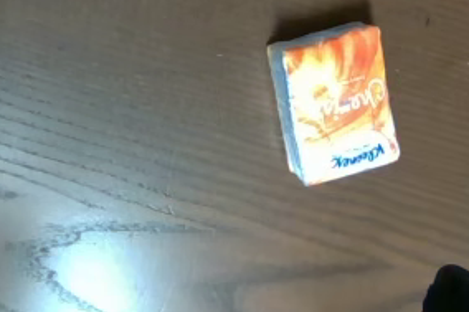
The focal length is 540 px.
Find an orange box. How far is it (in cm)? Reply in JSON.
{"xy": [326, 65], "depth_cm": 26.1}
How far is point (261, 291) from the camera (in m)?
0.32
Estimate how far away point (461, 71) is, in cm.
30.0
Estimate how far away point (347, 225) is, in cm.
31.3
